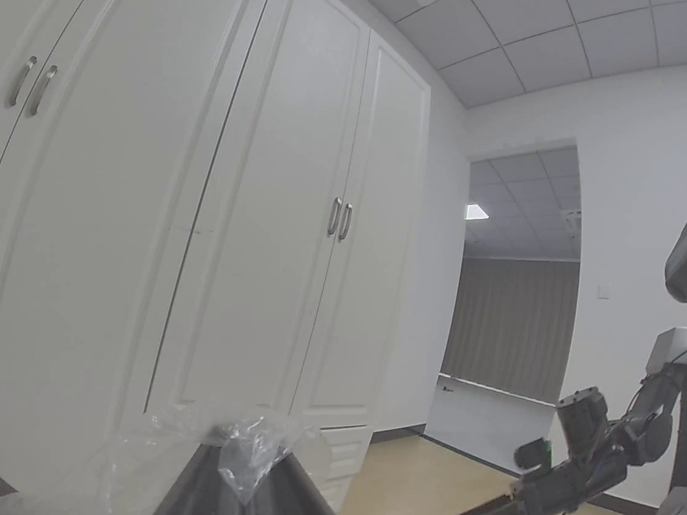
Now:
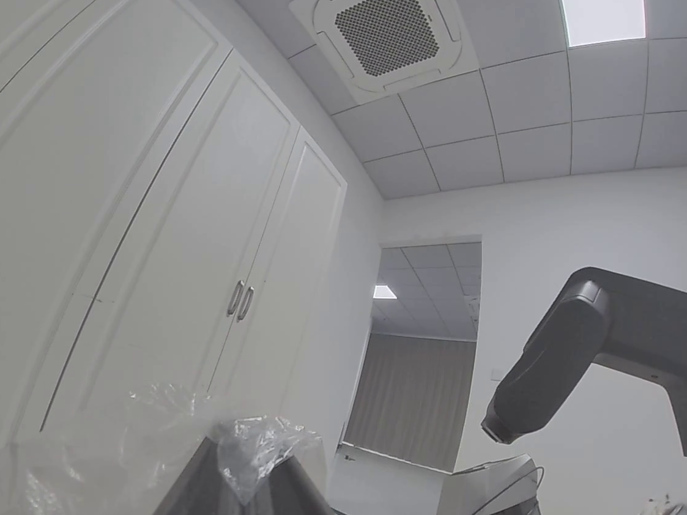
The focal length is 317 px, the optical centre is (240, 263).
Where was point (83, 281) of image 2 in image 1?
[178, 215]
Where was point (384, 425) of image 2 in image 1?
[481, 355]
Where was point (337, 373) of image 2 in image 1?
[436, 298]
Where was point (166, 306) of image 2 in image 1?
[265, 231]
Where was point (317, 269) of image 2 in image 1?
[412, 181]
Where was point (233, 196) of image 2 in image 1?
[316, 110]
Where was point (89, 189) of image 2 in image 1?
[168, 121]
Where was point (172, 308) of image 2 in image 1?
[271, 233]
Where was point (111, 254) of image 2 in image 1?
[202, 184]
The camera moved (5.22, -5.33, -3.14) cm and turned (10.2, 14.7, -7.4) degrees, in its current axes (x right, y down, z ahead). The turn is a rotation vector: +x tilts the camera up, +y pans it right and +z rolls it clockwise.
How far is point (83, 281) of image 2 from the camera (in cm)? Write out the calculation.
In image 1: (178, 215)
Lens distortion: too large to triangulate
Depth by eye ~ 63.6 cm
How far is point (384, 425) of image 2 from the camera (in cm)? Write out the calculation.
In image 1: (481, 355)
Lens distortion: too large to triangulate
Depth by eye ~ 592.4 cm
